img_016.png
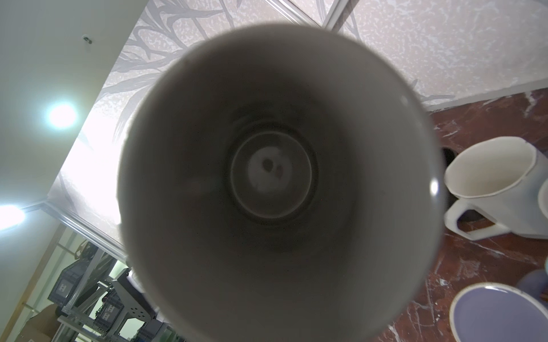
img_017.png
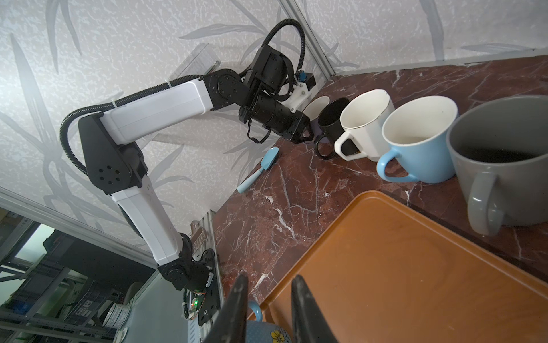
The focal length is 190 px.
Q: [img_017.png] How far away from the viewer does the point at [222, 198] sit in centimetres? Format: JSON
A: {"result_cm": 83.5}
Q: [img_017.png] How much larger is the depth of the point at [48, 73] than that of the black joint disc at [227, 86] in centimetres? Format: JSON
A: {"result_cm": 18.5}
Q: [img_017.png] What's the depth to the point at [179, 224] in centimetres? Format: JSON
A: {"result_cm": 80.7}
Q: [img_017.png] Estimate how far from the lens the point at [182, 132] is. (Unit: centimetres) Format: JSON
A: {"result_cm": 69.5}
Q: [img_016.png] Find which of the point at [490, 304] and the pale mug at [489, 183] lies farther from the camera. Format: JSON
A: {"result": "pale mug at [489, 183]"}
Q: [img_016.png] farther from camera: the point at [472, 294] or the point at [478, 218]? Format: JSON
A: {"result": "point at [478, 218]"}
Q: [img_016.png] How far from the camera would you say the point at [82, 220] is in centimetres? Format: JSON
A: {"result_cm": 74.8}
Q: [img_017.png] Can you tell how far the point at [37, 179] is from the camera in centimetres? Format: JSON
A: {"result_cm": 60.2}
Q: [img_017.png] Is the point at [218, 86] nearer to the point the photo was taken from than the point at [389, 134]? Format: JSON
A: {"result": false}
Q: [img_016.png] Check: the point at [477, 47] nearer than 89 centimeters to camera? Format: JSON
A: {"result": true}
